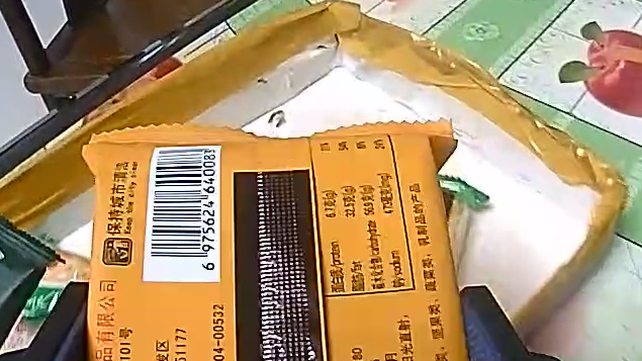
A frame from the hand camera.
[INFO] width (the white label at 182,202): 0.5 in.
